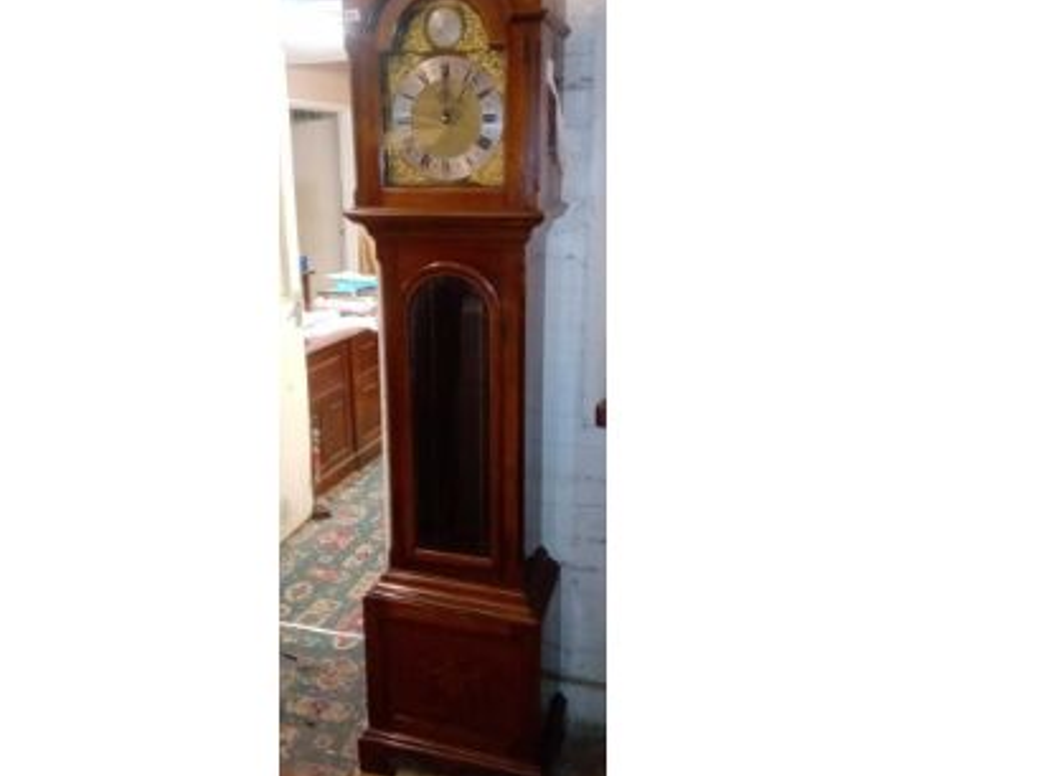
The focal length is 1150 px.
**Question:** would the roman numeral dial at (445, 117) be more than 0.63 m across
**Answer:** nope

